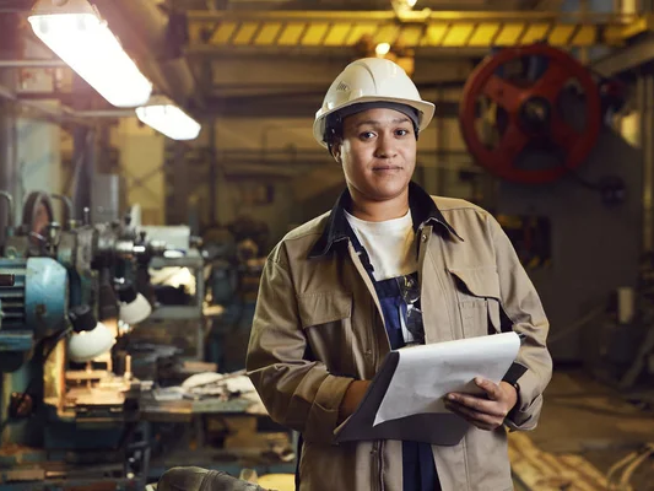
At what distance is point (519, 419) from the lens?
1313mm

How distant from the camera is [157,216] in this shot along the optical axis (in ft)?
27.0

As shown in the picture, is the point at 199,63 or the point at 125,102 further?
the point at 199,63

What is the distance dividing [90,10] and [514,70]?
466 cm

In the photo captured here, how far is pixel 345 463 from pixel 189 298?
288 cm

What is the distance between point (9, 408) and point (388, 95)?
6.04 feet

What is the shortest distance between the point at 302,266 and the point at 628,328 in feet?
15.2

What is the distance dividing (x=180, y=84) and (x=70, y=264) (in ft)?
10.6

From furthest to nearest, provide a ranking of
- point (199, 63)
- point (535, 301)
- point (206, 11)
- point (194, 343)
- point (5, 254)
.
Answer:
point (199, 63) → point (206, 11) → point (194, 343) → point (5, 254) → point (535, 301)

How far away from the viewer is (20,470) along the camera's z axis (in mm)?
2443

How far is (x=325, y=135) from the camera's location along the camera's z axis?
1.54 meters

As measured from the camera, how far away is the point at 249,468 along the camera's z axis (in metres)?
2.68

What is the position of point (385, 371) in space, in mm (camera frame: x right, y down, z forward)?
(86, 184, 1114)

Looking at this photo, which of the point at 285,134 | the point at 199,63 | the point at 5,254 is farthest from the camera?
the point at 285,134

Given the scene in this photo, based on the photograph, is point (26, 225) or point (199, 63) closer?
point (26, 225)

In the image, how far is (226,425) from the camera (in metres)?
3.72

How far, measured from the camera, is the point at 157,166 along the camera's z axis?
8246 millimetres

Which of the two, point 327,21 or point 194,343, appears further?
point 327,21

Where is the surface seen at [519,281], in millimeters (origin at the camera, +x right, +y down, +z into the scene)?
(358, 67, 1421)

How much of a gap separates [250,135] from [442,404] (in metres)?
8.79

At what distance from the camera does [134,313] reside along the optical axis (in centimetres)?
299

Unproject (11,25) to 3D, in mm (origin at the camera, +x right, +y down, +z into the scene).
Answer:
(-1576, -1101, 3766)

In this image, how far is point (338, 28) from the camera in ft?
17.5
